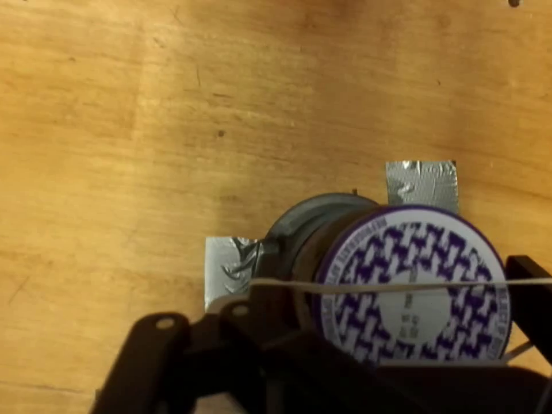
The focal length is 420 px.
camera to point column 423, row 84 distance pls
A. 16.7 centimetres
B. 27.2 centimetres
B
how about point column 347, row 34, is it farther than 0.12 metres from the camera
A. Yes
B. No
A
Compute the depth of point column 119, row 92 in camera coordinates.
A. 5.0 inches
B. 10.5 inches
B
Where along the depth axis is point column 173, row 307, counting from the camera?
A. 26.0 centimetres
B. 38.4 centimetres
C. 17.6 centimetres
A
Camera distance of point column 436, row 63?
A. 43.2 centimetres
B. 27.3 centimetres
B
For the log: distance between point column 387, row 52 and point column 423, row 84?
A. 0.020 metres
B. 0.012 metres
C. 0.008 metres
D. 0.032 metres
D
